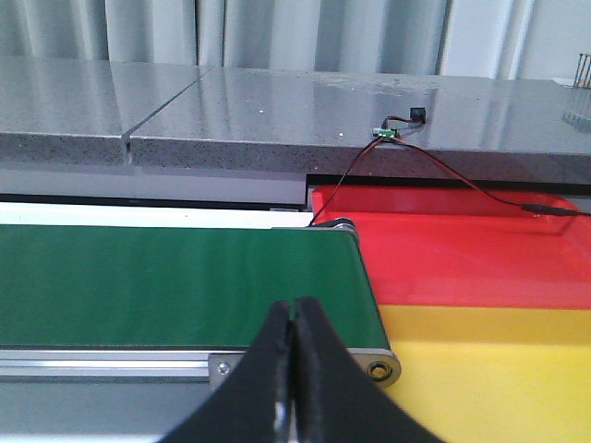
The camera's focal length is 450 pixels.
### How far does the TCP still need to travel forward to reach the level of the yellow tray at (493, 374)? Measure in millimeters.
about 186 mm

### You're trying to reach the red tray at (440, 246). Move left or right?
right

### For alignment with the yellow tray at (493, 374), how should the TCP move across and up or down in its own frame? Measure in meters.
right 0.148 m, then down 0.168 m

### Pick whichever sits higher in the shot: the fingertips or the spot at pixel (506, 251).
the spot at pixel (506, 251)

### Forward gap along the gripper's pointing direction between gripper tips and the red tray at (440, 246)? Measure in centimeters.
about 37.7 cm

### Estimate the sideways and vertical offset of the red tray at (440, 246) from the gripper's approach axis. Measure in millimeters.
right 162 mm, then down 150 mm

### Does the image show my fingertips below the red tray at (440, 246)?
yes

